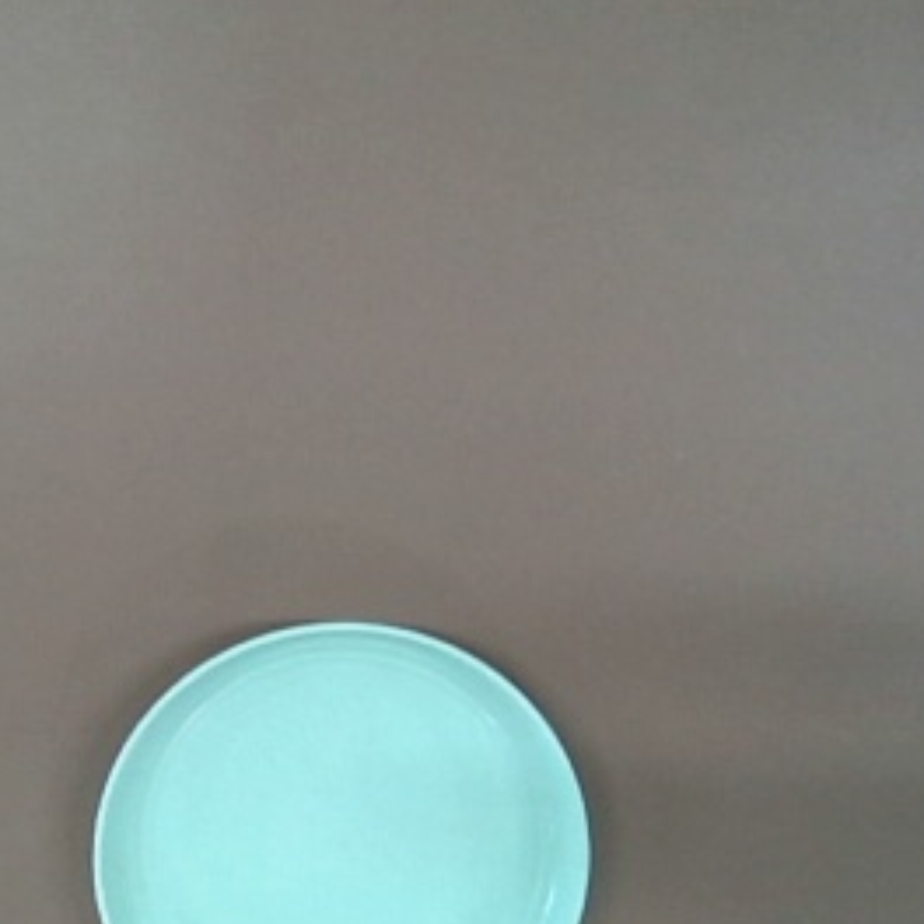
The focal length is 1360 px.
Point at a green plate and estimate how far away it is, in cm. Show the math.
Position in the image: (341, 859)
Endpoints: (92, 859), (589, 859)
Size in the image = 589 - 92 = 497 px
True size ≈ 20.0 cm
Distance = focal length · true size / size in the image = 1360 · 20.0 / 497 = 54.7 cm
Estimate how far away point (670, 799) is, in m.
0.563
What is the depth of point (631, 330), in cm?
53.5
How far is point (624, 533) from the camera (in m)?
0.547
